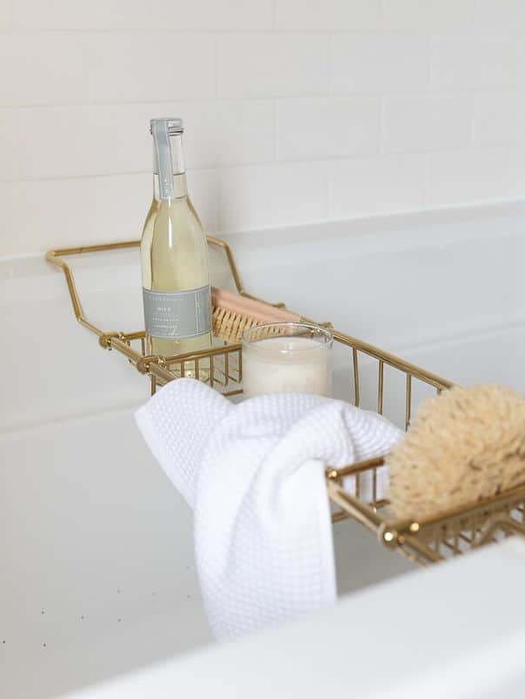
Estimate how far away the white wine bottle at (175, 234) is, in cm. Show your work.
Edges: (172, 118), (180, 376)
Real size across the view ≈ 26.0 cm
Apparent size = √((180 - 172)² + (376 - 118)²) = 258 px
Focal length ≈ 1020 px
Depth = focal length · real size / apparent size = 1020 · 26.0 / 258 = 102.8 cm
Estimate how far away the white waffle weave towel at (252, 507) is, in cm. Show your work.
Edges: (140, 433), (402, 433)
Real size across the view ≈ 16.9 cm
Apparent size = 402 - 140 = 262 px
Depth = focal length · real size / apparent size = 1020 · 16.9 / 262 = 65.8 cm
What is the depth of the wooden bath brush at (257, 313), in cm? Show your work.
Edges: (211, 291), (301, 320)
Real size across the view ≈ 10.2 cm
Apparent size = √((301 - 211)² + (320 - 291)²) = 95 px
Depth = focal length · real size / apparent size = 1020 · 10.2 / 95 = 109.5 cm
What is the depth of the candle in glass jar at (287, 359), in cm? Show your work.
Edges: (241, 359), (332, 359)
Real size across the view ≈ 8.0 cm
Apparent size = 332 - 241 = 91 px
Depth = focal length · real size / apparent size = 1020 · 8.0 / 91 = 89.7 cm
